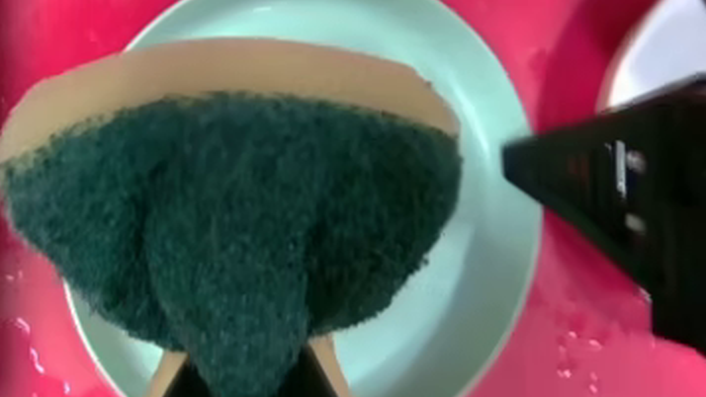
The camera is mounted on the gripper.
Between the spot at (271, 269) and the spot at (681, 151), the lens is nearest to the spot at (271, 269).
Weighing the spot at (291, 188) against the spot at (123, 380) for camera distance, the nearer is the spot at (291, 188).
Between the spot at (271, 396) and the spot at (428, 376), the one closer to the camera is the spot at (271, 396).
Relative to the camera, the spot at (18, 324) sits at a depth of 21 cm.
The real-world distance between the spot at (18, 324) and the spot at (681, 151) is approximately 22 cm.
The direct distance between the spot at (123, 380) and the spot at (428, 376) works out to 12 cm.
